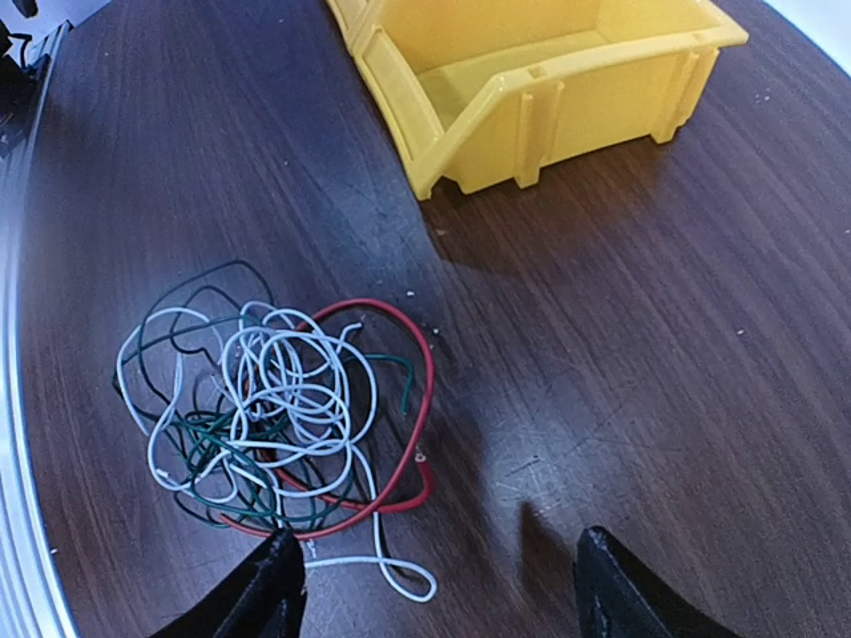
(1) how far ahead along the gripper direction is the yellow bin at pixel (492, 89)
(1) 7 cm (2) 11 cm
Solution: (2)
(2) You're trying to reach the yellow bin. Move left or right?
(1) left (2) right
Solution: (2)
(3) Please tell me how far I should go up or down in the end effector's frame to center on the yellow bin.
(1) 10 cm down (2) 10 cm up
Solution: (2)
